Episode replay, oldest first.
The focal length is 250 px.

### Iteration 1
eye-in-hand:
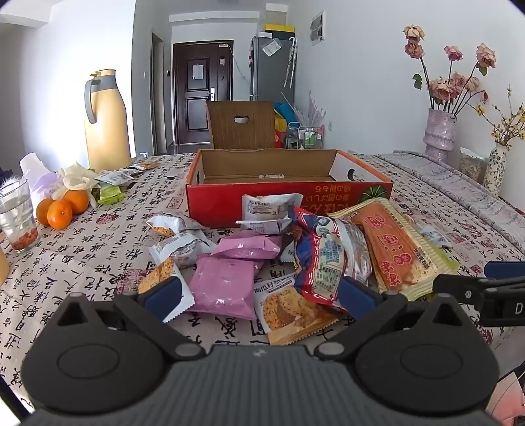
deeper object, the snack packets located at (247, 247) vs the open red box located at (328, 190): The open red box.
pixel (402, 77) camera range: 1012 millimetres.

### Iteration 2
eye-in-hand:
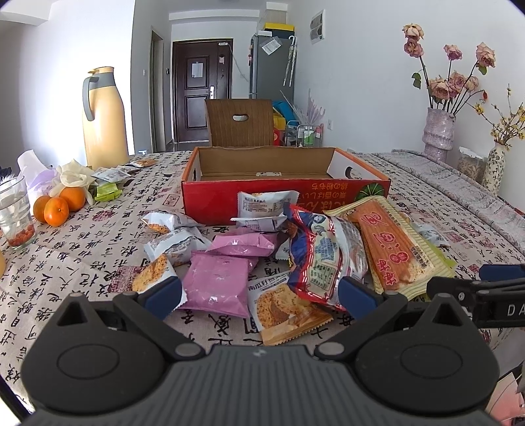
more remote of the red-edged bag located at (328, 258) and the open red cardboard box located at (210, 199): The open red cardboard box.

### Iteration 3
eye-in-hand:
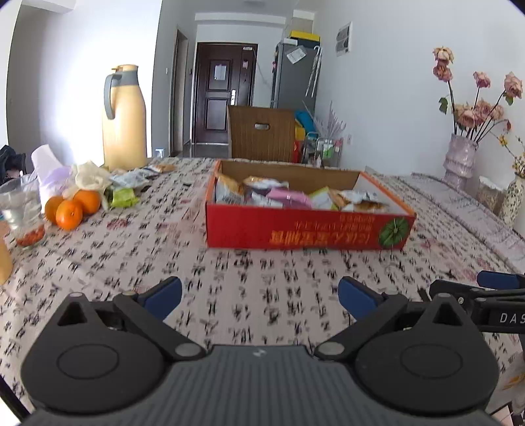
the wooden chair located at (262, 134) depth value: 1284 millimetres.
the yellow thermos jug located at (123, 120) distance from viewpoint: 555 millimetres.
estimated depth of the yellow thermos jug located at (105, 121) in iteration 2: 548 millimetres.

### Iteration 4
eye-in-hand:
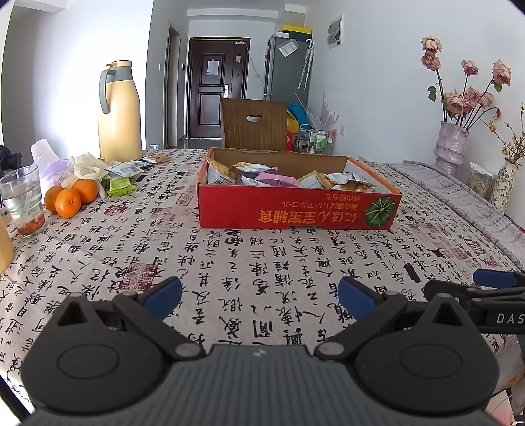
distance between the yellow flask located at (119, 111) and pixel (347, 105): 1878 millimetres.
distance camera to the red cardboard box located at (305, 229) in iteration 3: 333 millimetres.
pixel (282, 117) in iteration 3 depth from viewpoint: 1309 millimetres.
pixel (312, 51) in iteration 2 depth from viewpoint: 2139 millimetres.
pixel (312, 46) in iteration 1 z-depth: 2144 millimetres.
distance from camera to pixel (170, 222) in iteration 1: 302 millimetres.
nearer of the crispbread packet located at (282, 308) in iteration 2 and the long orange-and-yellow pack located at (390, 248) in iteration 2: The crispbread packet.
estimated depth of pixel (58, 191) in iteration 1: 347 millimetres.
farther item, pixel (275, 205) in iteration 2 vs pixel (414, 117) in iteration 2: Pixel (414, 117) in iteration 2.
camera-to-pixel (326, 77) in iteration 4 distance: 2269 millimetres.
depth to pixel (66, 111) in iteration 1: 2080 millimetres.
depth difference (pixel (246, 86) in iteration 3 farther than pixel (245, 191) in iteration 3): 3939 millimetres.
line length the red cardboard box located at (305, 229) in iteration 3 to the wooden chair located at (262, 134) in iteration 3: 1062 millimetres.
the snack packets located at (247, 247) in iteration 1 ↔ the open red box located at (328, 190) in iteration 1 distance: 163 millimetres.
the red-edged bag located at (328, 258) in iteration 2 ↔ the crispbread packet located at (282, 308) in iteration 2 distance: 60 millimetres.
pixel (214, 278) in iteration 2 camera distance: 226 millimetres.
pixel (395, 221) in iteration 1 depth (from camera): 280 millimetres.
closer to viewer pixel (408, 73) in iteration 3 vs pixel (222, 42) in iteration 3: Pixel (408, 73) in iteration 3.
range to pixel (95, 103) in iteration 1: 510 millimetres.
